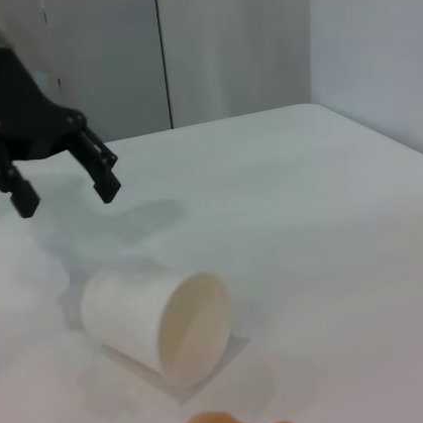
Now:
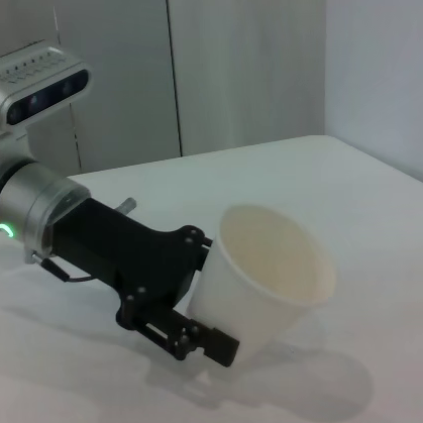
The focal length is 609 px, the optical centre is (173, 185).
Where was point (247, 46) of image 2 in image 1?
[232, 18]
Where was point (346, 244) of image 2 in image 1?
[329, 207]
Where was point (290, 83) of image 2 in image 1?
[275, 53]
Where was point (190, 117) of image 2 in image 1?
[178, 91]
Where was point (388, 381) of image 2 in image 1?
[367, 330]
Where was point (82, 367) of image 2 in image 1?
[77, 328]
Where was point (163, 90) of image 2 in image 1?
[150, 65]
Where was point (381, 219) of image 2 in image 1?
[362, 182]
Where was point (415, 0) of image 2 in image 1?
out of view
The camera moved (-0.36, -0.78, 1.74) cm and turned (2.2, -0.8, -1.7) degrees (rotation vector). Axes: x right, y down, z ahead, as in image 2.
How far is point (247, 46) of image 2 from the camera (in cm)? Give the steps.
In image 1: (232, 18)
Lens distortion: small
Corrected for the turn = (232, 18) rotated by (-2.2, 0.8, 1.7) degrees = (245, 45)
Parallax in x = 245 - 247 = -2 px, too small to triangulate
Depth by eye ≈ 126.0 cm
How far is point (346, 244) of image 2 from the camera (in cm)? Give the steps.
In image 1: (329, 207)
Lens distortion: small
Corrected for the turn = (329, 207) rotated by (-2.2, 0.8, 1.7) degrees = (337, 235)
Parallax in x = 337 - 346 = -9 px, too small to triangulate
Depth by eye ≈ 58.1 cm
